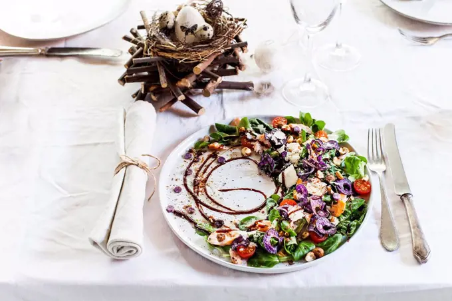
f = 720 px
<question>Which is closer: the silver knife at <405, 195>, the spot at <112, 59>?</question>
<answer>silver knife at <405, 195></answer>
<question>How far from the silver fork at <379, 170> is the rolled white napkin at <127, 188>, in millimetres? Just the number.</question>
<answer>330</answer>
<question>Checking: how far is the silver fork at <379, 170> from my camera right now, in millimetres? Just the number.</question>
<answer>956</answer>
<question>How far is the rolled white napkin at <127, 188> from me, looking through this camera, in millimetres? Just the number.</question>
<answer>906</answer>
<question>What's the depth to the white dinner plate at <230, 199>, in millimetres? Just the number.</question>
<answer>940</answer>
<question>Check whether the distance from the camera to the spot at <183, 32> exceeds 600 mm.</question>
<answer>Yes.</answer>
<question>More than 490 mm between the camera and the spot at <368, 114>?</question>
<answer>Yes.</answer>
